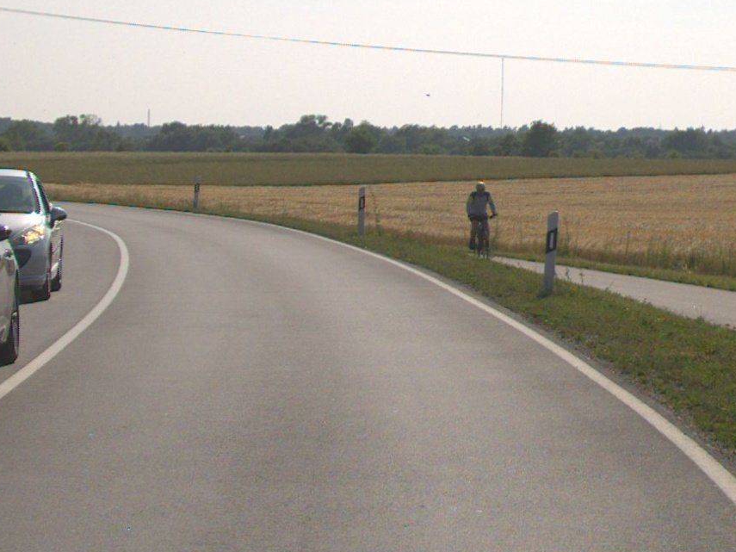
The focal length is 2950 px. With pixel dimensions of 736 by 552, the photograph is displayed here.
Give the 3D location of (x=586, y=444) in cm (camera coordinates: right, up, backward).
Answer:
(117, -90, -1579)

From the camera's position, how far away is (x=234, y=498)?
44.0 feet

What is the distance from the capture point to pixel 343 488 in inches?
539

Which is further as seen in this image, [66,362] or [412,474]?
[66,362]

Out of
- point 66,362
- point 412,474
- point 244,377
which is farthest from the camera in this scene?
point 66,362

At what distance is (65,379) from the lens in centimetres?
2023

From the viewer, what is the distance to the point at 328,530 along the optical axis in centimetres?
1221

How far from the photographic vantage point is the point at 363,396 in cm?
1894

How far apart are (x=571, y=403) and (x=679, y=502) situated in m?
5.44

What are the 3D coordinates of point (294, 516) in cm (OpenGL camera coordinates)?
(-31, -101, -1257)

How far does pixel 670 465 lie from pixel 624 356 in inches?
330

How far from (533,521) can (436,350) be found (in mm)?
11287

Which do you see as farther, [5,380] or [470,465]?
[5,380]

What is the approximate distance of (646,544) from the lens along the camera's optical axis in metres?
11.7

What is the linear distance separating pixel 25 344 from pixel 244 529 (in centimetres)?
1063

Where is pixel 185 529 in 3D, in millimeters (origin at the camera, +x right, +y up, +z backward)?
(-754, -1039, -12278)

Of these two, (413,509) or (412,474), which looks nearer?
(413,509)

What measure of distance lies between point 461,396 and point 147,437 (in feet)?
10.9

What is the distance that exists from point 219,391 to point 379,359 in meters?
3.33

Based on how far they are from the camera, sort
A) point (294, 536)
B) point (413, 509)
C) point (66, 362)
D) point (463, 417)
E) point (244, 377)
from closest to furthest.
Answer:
point (294, 536) → point (413, 509) → point (463, 417) → point (244, 377) → point (66, 362)

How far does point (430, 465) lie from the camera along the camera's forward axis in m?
14.7

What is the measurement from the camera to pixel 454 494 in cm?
1343

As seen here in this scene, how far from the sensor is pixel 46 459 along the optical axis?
1497 cm
